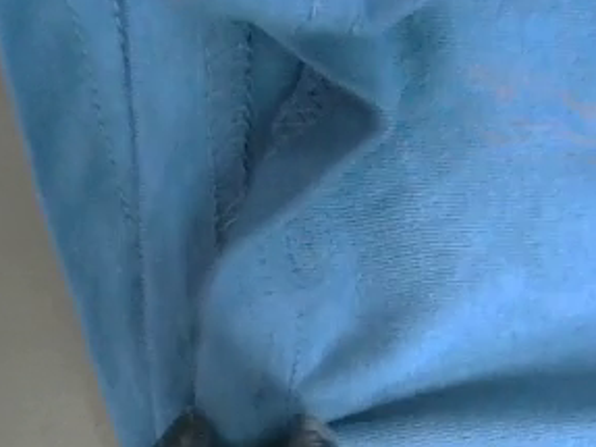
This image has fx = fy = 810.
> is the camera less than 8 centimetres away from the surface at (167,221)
no
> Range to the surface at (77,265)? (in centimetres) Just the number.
12.9
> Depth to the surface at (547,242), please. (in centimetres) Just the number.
13.4
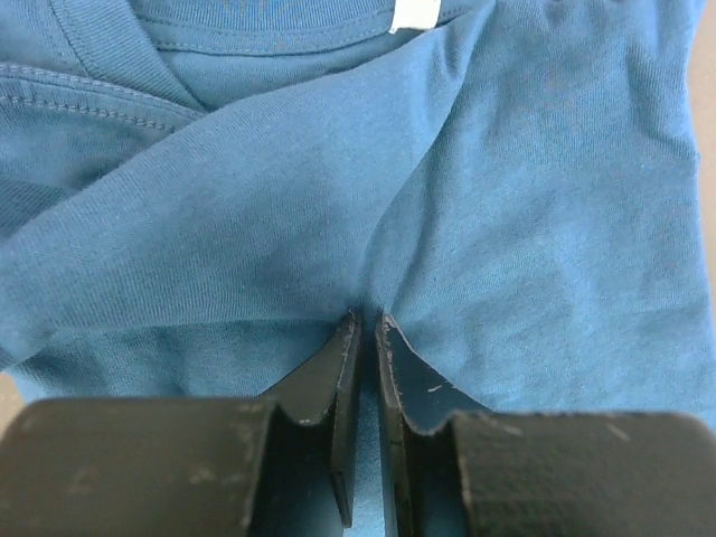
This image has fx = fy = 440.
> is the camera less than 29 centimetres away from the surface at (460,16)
yes
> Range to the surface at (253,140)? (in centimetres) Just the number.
10.8
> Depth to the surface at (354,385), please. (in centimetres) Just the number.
10.5
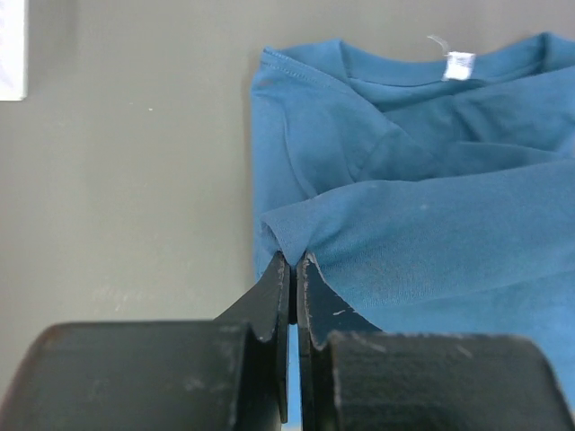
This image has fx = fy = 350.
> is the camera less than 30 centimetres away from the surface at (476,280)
yes
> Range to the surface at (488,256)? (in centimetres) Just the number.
16.5
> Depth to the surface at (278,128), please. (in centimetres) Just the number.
22.6
